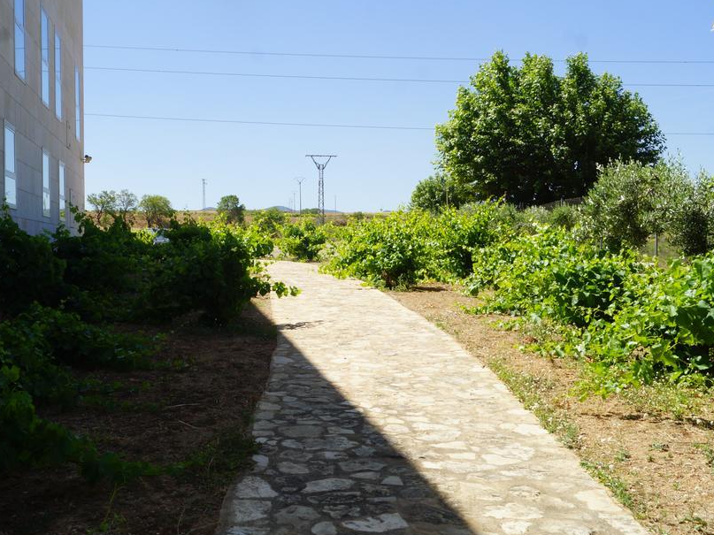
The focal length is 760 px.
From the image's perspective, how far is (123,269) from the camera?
36.8 ft

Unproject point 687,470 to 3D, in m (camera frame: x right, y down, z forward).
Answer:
(2.09, 1.28, 5.03)

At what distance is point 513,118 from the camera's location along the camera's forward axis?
126 ft

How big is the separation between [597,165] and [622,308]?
25.5 metres

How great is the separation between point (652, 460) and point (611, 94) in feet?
118

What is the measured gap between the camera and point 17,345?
494 cm

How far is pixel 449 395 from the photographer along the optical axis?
284 inches

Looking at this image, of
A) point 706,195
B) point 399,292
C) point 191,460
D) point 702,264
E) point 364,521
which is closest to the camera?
point 364,521

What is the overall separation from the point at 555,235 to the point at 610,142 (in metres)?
28.3

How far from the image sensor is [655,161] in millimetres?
38017

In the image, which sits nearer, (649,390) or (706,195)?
(649,390)

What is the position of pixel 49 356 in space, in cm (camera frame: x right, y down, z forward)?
(-218, 63, 526)

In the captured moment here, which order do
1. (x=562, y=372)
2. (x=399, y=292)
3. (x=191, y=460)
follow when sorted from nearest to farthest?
(x=191, y=460), (x=562, y=372), (x=399, y=292)

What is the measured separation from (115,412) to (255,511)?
2.41 m

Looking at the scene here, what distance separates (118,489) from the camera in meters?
4.35

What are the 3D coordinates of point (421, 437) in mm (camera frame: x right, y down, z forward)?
(477, 1271, 5777)

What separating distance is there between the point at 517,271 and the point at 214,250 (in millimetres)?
4110

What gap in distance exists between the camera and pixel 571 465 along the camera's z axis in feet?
17.1

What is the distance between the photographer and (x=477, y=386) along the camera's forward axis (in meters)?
7.61

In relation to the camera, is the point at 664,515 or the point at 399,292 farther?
the point at 399,292

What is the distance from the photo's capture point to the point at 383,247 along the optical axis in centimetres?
1818

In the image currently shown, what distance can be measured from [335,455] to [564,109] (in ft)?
117

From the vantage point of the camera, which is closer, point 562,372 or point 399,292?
point 562,372
